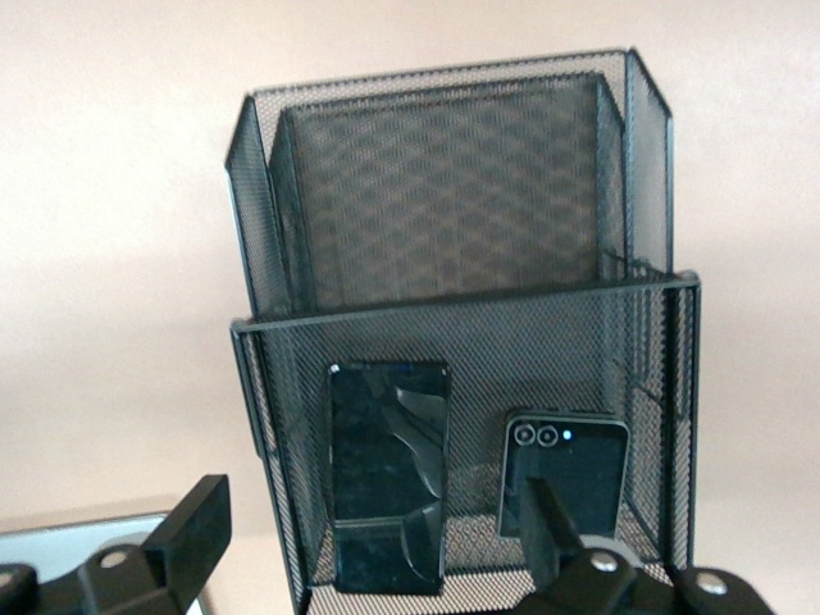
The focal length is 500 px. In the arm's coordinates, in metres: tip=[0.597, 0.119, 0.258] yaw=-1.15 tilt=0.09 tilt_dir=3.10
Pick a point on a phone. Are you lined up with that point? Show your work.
Phone: at (391, 406)
Where the gripper would land: (401, 368)
Error right in the picture ≈ -0.006 m
Error up in the picture ≈ -0.024 m
Picture right, in the arm's axes = (cos(yaw), sin(yaw)) = (cos(-1.15), sin(-1.15)) = (0.408, -0.913)
Picture up, in the arm's axes = (-sin(yaw), cos(yaw)) = (0.913, 0.408)
Move = error right × picture right + error up × picture up = -0.006 × (0.408, -0.913) + (-0.024) × (0.913, 0.408) = (-0.024, -0.004) m
Target = tip + move = (0.597, 0.119) + (-0.024, -0.004) = (0.573, 0.115) m
Length of the move = √((-0.024)² + (-0.004)²) = 0.024 m
Lined up (within 0.02 m)? 0.024 ≥ 0.02, so no
